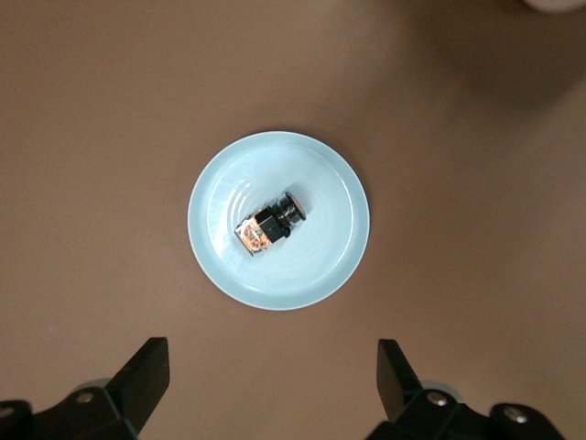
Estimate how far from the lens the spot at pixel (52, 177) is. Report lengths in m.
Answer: roughly 0.371 m
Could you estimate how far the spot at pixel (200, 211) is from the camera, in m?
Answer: roughly 0.369 m
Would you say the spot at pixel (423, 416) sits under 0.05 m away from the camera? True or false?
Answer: false
